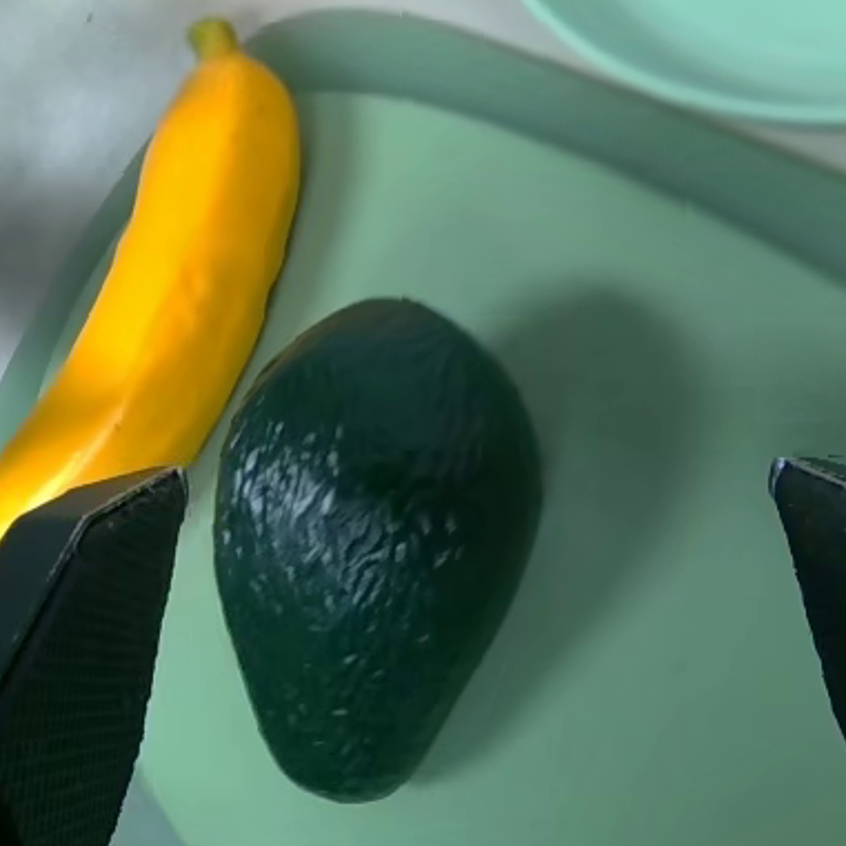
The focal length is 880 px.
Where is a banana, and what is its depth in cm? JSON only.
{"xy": [138, 398], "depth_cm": 20.0}
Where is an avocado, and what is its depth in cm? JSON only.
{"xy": [380, 465], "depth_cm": 13.9}
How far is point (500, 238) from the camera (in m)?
0.190
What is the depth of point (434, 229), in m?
0.201
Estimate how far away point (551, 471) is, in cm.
17.0
